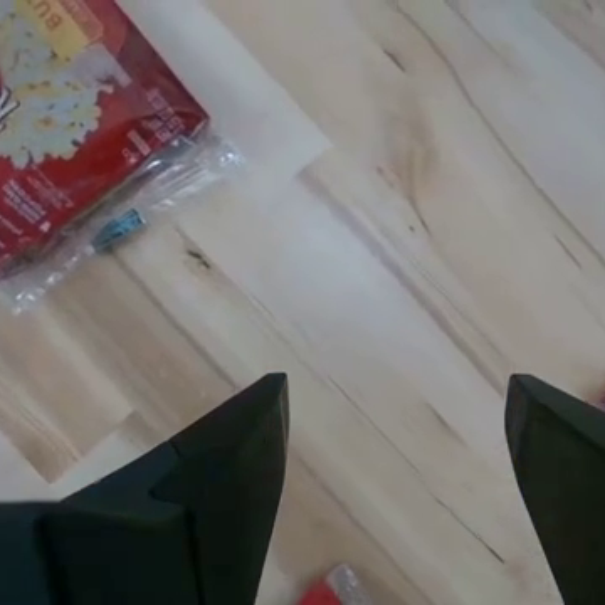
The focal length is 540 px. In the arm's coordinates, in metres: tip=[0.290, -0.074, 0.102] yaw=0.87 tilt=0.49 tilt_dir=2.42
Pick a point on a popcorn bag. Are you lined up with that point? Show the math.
Popcorn bag: at (34, 118)
Where the gripper would land: (373, 386)
Error right in the picture ≈ -0.130 m
Error up in the picture ≈ 0.100 m
Picture right, in the arm's axes = (cos(yaw), sin(yaw)) = (cos(0.87), sin(0.87)) = (0.645, 0.764)
Picture up, in the arm's axes = (-sin(yaw), cos(yaw)) = (-0.764, 0.645)
Move = error right × picture right + error up × picture up = -0.130 × (0.645, 0.764) + 0.100 × (-0.764, 0.645) = (-0.160, -0.035) m
Goal = tip + move = (0.290, -0.074) + (-0.160, -0.035) = (0.130, -0.109) m
Distance to move = √((-0.160)² + (-0.035)²) = 0.164 m
Lined up (within 0.02 m)? 0.164 ≥ 0.02, so no
